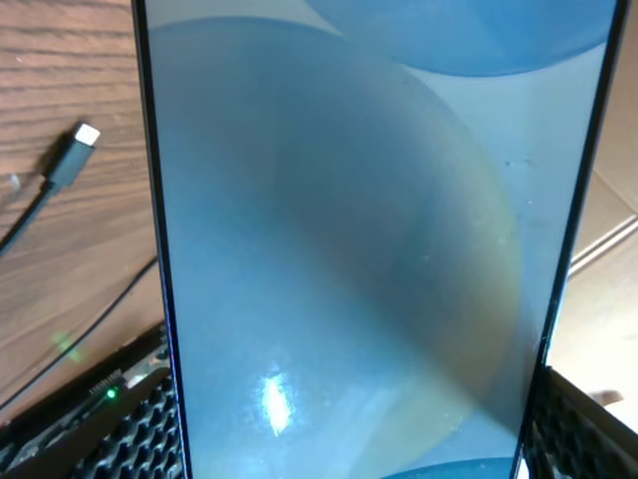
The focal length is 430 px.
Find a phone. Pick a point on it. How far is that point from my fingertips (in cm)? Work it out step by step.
Where the fingertips would meet: pixel (337, 393), depth ~ 9.5 cm
Phone: pixel (374, 127), depth ~ 7.2 cm
Forward = object depth - fingertip depth = 7.2 - 9.5 = -2.3 cm
Right of the fingertips ~ 0.6 cm
Down from the fingertips ~ -5.2 cm
Straight-line distance = sqrt(forward**2 + right**2 + down**2) = sqrt((-2.3)**2 + 0.6**2 + (-5.2)**2) = 5.7 cm
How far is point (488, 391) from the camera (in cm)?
8.8
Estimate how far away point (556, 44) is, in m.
0.07
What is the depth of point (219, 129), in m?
0.07
